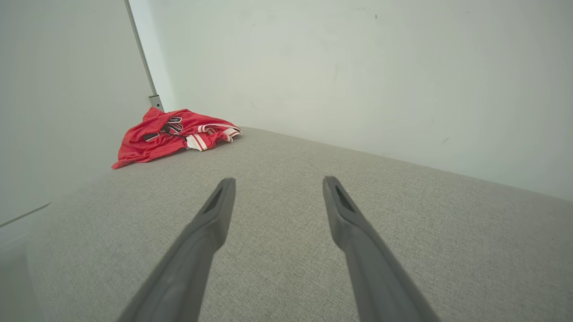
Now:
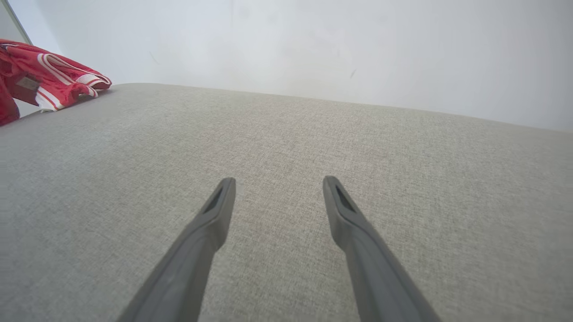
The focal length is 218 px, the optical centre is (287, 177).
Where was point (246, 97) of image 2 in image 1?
[361, 159]
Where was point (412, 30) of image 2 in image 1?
[515, 109]
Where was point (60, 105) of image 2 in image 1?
[205, 147]
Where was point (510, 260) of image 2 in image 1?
out of view
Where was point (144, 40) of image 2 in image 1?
[252, 90]
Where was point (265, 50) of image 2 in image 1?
[363, 110]
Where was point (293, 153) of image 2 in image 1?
[435, 228]
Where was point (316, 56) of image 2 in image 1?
[413, 119]
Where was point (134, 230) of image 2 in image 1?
[332, 280]
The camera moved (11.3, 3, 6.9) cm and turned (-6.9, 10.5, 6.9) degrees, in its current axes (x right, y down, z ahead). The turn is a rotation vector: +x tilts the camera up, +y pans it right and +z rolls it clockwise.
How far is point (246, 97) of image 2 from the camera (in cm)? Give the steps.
Same point in image 1: (361, 159)
Lens distortion: small
Corrected for the turn = (361, 159) rotated by (6.9, -10.5, -6.9) degrees = (315, 127)
Disparity in x = 315 - 246 = 69 px
Pixels from centre = 315 - 287 = 28 px
Depth = (focal length * move right - pixels from centre * move ahead) / disparity = (218 * 11.3 - 28 * 6.9) / 69 = (2463.4 - 193.2) / 69 = 2270.2 / 69 = 32.9 cm
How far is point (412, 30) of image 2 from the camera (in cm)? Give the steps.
Same point in image 1: (515, 109)
Lens distortion: too large to triangulate
Estimated depth ≈ 35.9 cm
